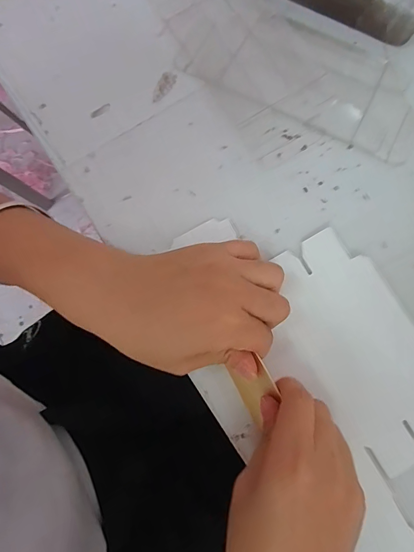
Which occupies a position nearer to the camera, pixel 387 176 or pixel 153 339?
pixel 153 339

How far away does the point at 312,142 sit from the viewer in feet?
0.86

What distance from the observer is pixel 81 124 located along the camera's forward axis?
0.28 metres

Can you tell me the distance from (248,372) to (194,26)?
0.28 meters

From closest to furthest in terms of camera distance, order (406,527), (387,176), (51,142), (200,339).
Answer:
(200,339), (406,527), (387,176), (51,142)

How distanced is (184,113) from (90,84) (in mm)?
82

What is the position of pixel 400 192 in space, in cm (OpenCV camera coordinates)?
(14.9, -6.4, 25.1)

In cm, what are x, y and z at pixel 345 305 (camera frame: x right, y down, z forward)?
(9.8, 2.0, 23.9)

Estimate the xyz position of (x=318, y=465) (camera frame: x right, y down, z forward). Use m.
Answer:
(0.054, 0.089, 0.170)

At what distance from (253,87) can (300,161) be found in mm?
73

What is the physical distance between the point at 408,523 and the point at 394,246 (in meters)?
0.18

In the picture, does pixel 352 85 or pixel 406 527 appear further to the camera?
pixel 352 85

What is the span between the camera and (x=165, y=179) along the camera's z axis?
271 mm

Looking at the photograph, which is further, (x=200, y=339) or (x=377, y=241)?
(x=377, y=241)

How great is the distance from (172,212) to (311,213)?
104 mm

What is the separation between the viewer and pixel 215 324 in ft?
0.62

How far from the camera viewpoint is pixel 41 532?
0.27m

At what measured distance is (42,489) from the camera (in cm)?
28.6

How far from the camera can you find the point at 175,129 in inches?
10.91

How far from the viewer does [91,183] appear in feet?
0.90

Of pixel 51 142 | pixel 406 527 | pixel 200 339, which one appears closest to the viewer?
pixel 200 339

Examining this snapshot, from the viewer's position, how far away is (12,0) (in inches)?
12.20

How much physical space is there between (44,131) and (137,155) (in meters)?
0.07
